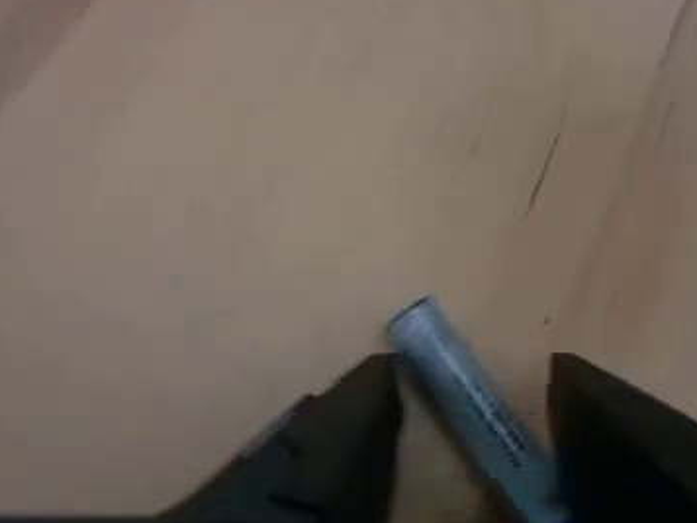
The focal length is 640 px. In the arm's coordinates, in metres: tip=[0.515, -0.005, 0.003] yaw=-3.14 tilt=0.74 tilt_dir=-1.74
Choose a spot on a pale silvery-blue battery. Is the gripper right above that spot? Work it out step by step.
Pale silvery-blue battery: at (472, 412)
Going straight down, the gripper lands at: (466, 382)
Gap right in the picture: about -0.003 m
Gap up in the picture: about -0.007 m
Picture right, in the arm's axes = (cos(yaw), sin(yaw)) = (cos(-3.14), sin(-3.14)) = (-1.000, -0.002)
Picture up, in the arm's axes = (-sin(yaw), cos(yaw)) = (0.002, -1.000)
Move = gap right * picture right + gap up * picture up = -0.003 * (-1.000, -0.002) + (-0.007) * (0.002, -1.000) = (0.003, 0.007) m
New position = tip + move = (0.515, -0.005) + (0.003, 0.007) = (0.518, 0.002) m
Length of the move = sqrt(0.003^2 + 0.007^2) = 0.008 m
Lined up (within 0.02 m)? 0.008 < 0.02, so yes
